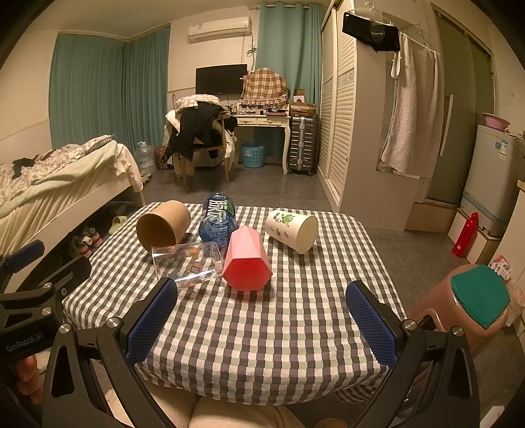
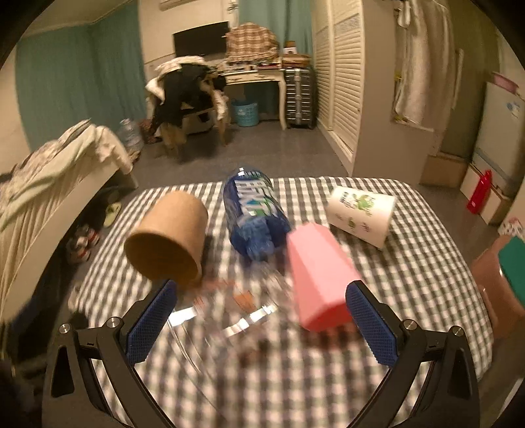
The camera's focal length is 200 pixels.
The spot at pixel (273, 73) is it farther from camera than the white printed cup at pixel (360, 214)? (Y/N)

Y.

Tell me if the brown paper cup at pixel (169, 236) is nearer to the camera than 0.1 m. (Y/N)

N.

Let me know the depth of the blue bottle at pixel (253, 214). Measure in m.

0.20 m.

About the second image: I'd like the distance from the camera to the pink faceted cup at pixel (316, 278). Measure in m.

0.15 m.

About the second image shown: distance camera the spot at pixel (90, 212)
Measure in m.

1.20 m.

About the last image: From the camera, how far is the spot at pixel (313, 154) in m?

1.64 m.

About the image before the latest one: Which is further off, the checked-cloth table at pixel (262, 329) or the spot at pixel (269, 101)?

The spot at pixel (269, 101).

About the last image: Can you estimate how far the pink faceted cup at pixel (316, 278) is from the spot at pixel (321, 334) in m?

0.07 m.

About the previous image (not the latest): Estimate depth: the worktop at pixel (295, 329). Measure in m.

0.23 m.

